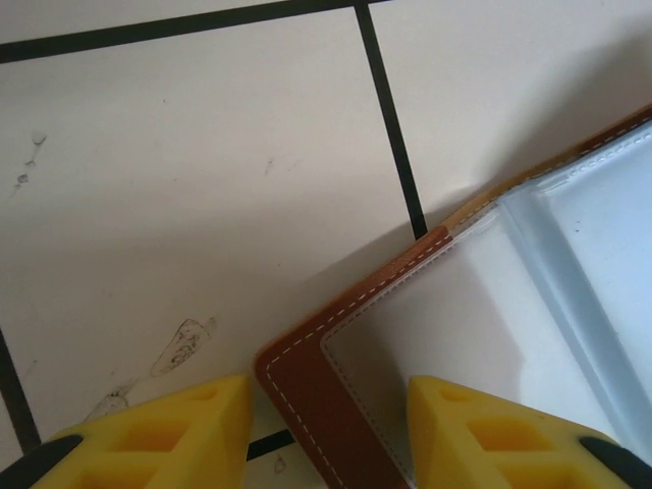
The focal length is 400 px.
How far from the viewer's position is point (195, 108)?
0.301 feet

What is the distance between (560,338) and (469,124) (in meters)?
0.07

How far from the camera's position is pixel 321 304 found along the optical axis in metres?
0.10

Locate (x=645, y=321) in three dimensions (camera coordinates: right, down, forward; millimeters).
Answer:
(99, 23, 123)

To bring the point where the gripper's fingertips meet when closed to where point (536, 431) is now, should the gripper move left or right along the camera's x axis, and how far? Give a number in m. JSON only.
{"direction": "right", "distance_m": 0.034}

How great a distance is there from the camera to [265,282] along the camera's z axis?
0.316 feet

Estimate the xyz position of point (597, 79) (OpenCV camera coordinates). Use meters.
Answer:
(0.081, -0.050, 0.118)

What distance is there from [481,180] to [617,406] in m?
0.08

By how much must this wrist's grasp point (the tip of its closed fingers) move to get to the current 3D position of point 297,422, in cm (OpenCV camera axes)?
(-0.8, 0.8, 0.3)

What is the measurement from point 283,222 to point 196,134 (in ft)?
0.09

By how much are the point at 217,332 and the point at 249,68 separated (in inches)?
2.46

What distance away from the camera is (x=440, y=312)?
10.7cm

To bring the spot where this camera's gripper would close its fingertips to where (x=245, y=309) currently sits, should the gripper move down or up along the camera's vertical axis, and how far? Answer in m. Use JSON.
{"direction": "up", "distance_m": 0.019}

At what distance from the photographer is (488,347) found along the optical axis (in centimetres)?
11.1

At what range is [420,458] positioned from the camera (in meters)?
0.08

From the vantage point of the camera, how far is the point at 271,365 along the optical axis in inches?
3.74

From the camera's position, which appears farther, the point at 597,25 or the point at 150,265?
the point at 597,25

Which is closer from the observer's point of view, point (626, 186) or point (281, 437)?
point (281, 437)

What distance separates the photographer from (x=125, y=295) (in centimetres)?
8.9

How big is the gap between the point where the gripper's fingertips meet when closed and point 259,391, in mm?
17

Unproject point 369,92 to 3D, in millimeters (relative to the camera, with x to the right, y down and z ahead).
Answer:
(11, -39, 102)

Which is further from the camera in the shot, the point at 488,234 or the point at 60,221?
the point at 488,234

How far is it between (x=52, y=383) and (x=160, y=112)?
0.208 feet

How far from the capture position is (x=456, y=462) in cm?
6.1

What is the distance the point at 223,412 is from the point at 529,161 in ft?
0.33
